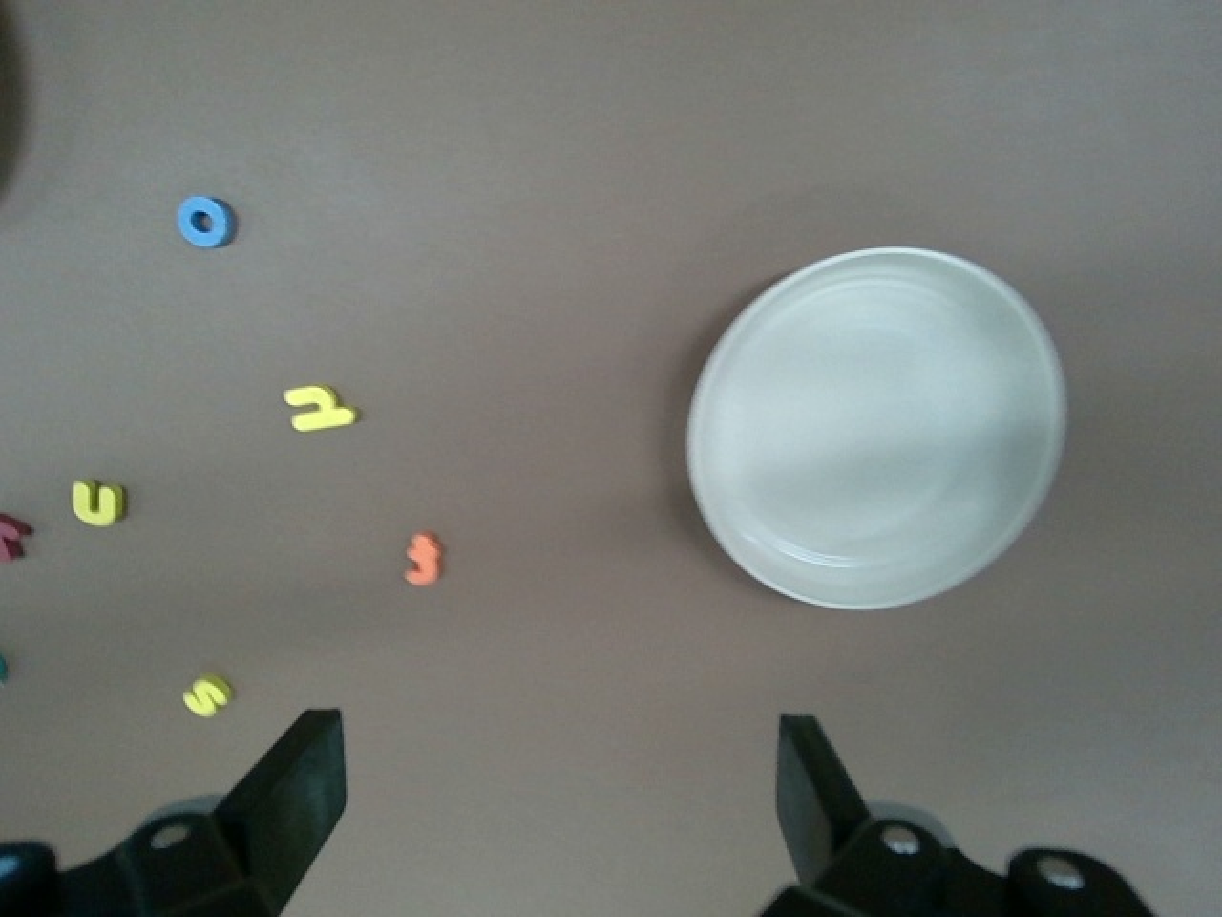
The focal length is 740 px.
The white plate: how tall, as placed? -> 2.2 cm
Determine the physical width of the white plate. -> 20.1 cm
